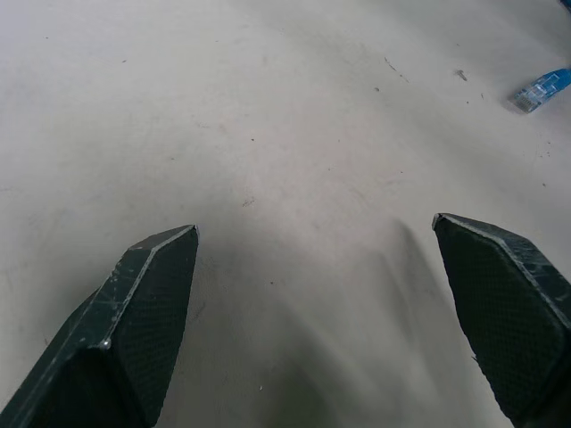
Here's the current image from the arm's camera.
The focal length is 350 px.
lens-to-spot at pixel (11, 144) distance - 11.3 centimeters.
the spot at pixel (407, 274) / the spot at pixel (326, 282) distance - 2.5 centimeters.
proximity winner the spot at pixel (407, 274) vs the spot at pixel (245, 85) - The spot at pixel (407, 274).
depth to the spot at pixel (22, 197) - 10.4 centimeters.
the spot at pixel (20, 301) depth (from camera) - 8.9 centimeters.
measured depth of the spot at pixel (412, 319) - 10.0 centimeters.
viewer distance to the spot at pixel (326, 282) - 10.3 centimeters.
